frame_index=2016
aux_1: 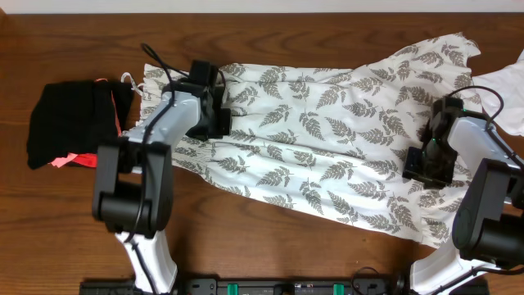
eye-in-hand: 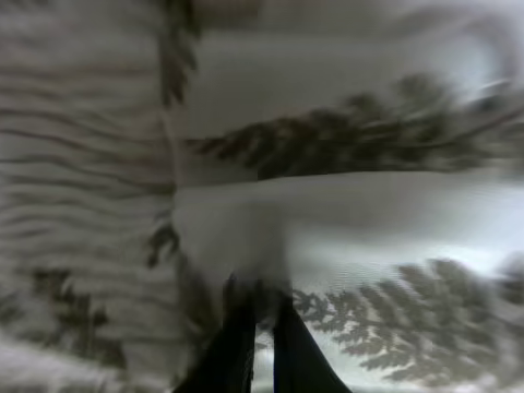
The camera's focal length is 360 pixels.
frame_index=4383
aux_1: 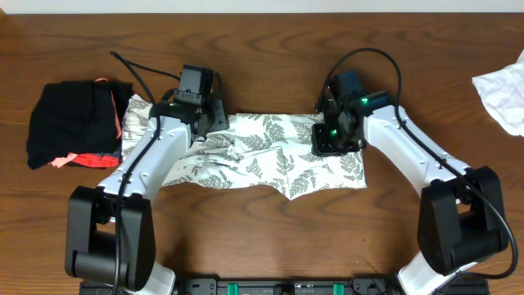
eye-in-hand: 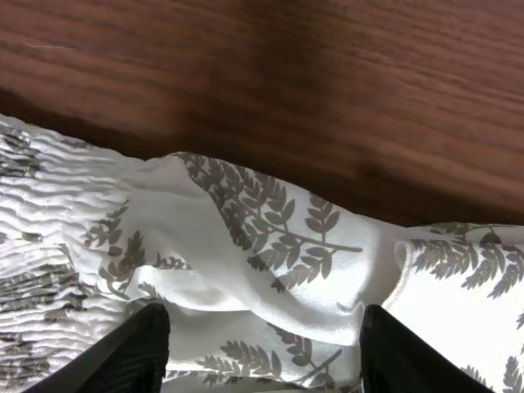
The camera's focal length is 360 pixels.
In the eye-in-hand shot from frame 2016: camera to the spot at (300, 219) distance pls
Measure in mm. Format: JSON {"estimate_mm": 90}
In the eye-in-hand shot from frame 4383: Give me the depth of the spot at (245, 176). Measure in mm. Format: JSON {"estimate_mm": 160}
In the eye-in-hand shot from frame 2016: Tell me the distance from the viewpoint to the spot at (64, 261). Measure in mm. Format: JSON {"estimate_mm": 85}
